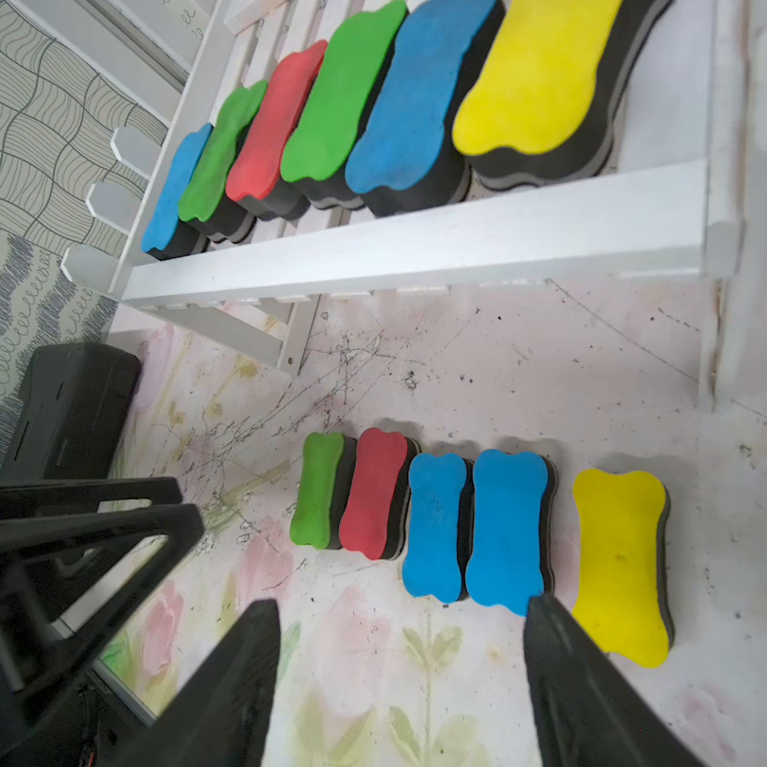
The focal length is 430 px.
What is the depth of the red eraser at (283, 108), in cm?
18.0
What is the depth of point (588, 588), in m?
0.185
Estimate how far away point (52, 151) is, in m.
0.599
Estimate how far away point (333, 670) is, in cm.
26.5
